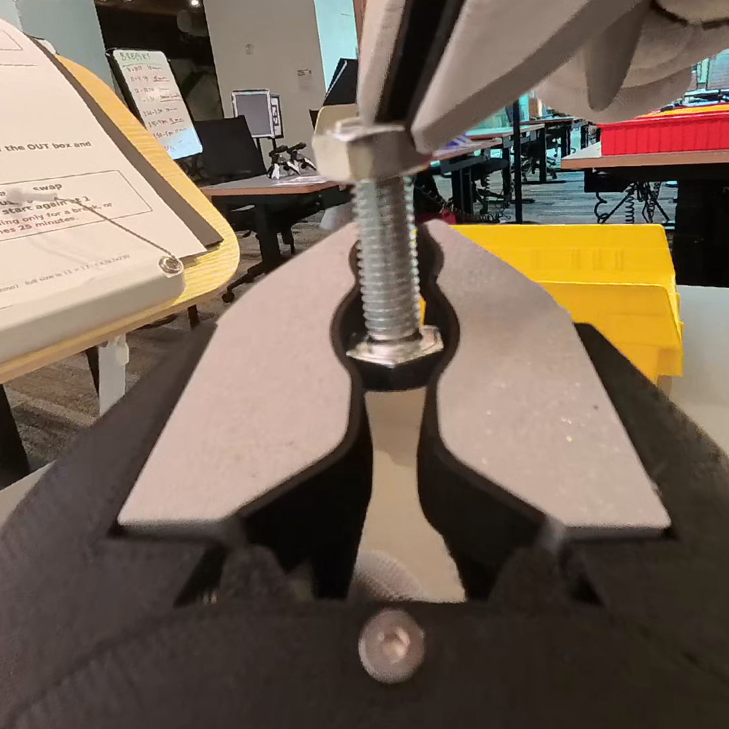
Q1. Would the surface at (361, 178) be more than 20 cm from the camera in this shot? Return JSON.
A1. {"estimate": false}

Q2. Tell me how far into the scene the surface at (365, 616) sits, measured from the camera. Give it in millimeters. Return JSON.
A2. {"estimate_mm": 56}

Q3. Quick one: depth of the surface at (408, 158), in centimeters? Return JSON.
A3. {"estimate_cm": 7.4}

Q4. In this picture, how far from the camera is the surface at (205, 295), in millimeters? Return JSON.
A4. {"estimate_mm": 330}

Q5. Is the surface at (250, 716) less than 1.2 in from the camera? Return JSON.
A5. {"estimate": false}

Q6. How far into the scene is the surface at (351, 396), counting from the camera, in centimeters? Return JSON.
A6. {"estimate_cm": 8.1}

